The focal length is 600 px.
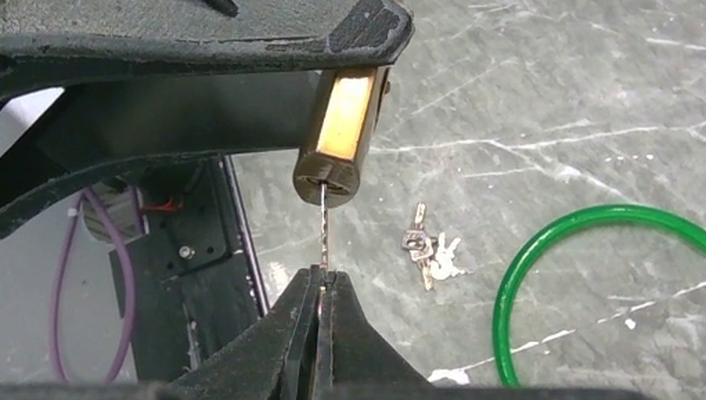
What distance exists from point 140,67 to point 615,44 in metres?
0.47

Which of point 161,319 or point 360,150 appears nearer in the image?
point 360,150

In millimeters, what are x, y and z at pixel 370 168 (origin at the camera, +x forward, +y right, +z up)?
(515, 15, 27)

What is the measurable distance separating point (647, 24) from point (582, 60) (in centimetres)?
5.9

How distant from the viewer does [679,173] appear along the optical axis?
1.471 ft

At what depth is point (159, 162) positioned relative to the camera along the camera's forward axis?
0.18 meters

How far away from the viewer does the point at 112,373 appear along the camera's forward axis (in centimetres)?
50.7

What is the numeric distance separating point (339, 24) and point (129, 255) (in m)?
0.47

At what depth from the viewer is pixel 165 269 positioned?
52.5 cm

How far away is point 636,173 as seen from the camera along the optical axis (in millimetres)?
456

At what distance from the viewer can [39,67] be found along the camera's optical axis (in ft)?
0.37

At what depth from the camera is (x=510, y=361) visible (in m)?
0.43

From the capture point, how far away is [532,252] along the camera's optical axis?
449 mm

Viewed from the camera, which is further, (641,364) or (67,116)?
(641,364)

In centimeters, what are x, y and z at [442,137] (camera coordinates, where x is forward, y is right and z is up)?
(50.7, 7.5, 5.2)

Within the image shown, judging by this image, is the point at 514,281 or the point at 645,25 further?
the point at 645,25

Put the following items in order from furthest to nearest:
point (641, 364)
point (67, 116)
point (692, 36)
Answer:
point (692, 36), point (641, 364), point (67, 116)

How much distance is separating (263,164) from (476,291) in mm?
220

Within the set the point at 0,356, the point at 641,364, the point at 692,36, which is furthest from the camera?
the point at 0,356

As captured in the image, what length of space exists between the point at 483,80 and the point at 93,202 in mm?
375

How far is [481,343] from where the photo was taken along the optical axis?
0.45 metres

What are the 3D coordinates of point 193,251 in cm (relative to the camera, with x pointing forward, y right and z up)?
(52.2, -14.0, -4.5)

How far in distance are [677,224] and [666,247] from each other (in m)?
0.02
